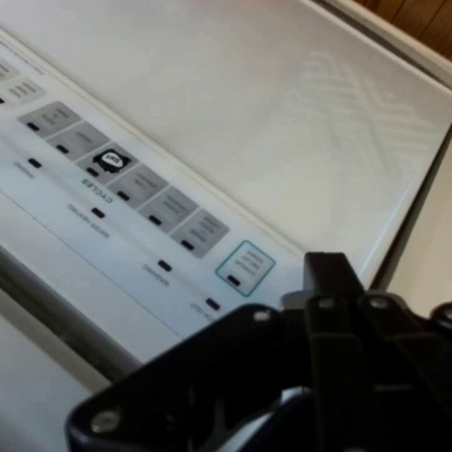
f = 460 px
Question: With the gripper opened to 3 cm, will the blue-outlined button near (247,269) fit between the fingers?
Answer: yes

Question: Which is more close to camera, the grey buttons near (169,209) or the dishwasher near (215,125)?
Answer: the grey buttons

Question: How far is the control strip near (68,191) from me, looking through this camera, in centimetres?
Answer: ~19.4 cm

